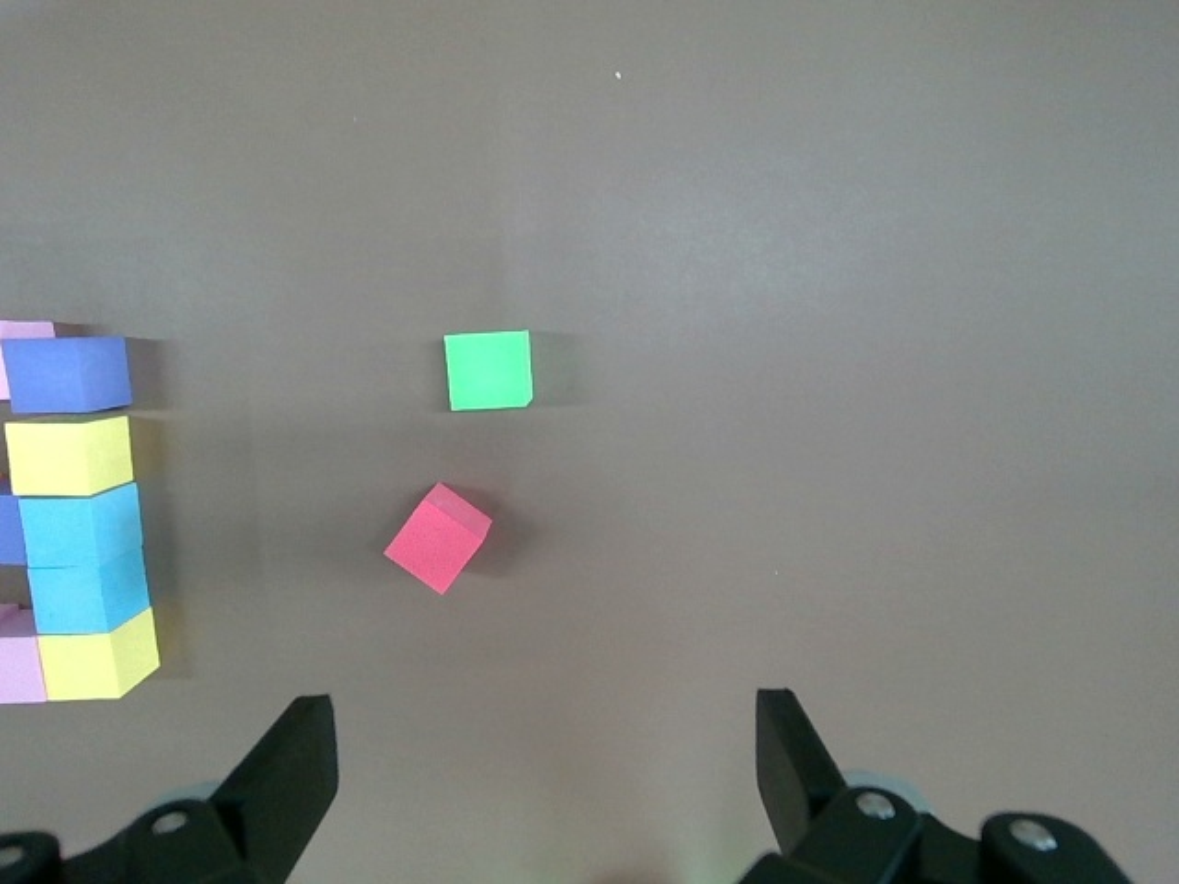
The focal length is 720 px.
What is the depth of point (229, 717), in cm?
68.1
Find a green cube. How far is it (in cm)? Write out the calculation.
Position in the image: (489, 363)
Endpoints: (448, 373), (530, 368)
Span in the image = sqrt((530 - 448)^2 + (373 - 368)^2) = 82 px
Real span ≈ 6.6 cm
Distance from the camera = focal length * real span / span in the image = 720 * 6.6 / 82 = 58.0 cm
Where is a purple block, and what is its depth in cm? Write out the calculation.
Position in the image: (59, 376)
Endpoints: (65, 339), (67, 413)
Span in the image = sqrt((67 - 65)^2 + (413 - 339)^2) = 74 px
Real span ≈ 5.9 cm
Distance from the camera = focal length * real span / span in the image = 720 * 5.9 / 74 = 57.4 cm
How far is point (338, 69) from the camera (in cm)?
58.0
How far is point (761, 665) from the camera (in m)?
0.668
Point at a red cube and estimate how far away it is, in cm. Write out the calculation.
Position in the image: (444, 533)
Endpoints: (413, 574), (467, 501)
Span in the image = sqrt((467 - 413)^2 + (574 - 501)^2) = 91 px
Real span ≈ 7.5 cm
Distance from the camera = focal length * real span / span in the image = 720 * 7.5 / 91 = 59.3 cm
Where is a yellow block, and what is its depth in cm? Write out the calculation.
Position in the image: (87, 667)
Endpoints: (94, 633), (111, 697)
Span in the image = sqrt((111 - 94)^2 + (697 - 633)^2) = 66 px
Real span ≈ 5.9 cm
Distance from the camera = focal length * real span / span in the image = 720 * 5.9 / 66 = 64.4 cm
